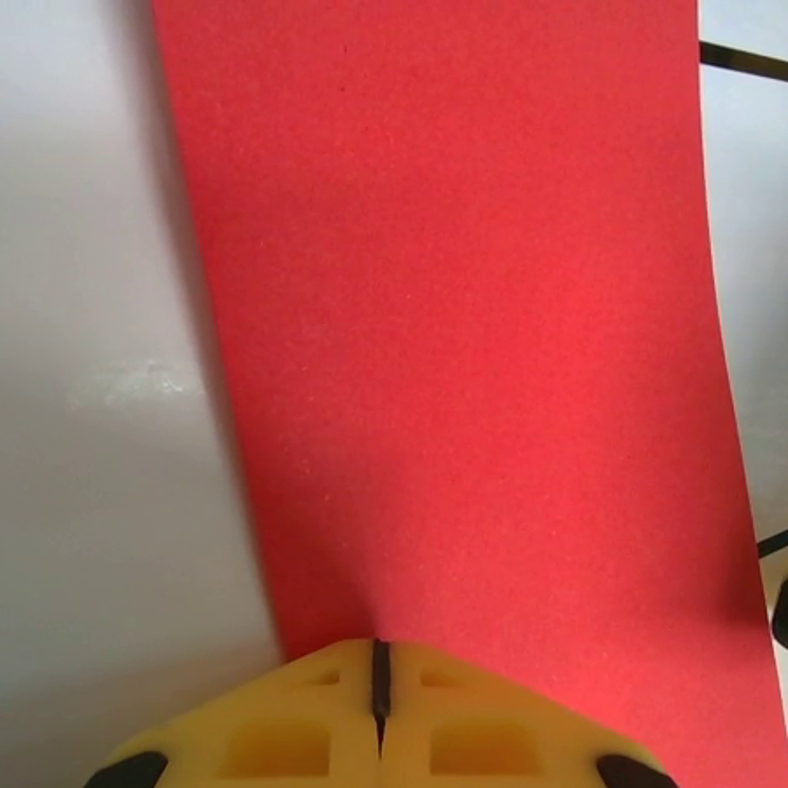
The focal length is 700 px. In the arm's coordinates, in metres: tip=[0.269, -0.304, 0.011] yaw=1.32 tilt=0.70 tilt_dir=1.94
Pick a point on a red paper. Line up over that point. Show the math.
Red paper: pixel (447, 193)
Where the gripper would land: (370, 669)
Offset right in the image ≈ 0.012 m
Offset up in the image ≈ 0.066 m
Image right, in the arm's axes = (cos(yaw), sin(yaw)) = (cos(1.32), sin(1.32)) = (0.248, 0.969)
Image up, in the arm's axes = (-sin(yaw), cos(yaw)) = (-0.969, 0.248)
Move = offset right × image right + offset up × image up = 0.012 × (0.248, 0.969) + 0.066 × (-0.969, 0.248) = (-0.061, 0.028) m
Target = tip + move = (0.269, -0.304) + (-0.061, 0.028) = (0.208, -0.276) m
Distance to move = √((-0.061)² + 0.028²) = 0.067 m
Lined up to begin with (within 0.02 m)? 0.067 ≥ 0.02, so no
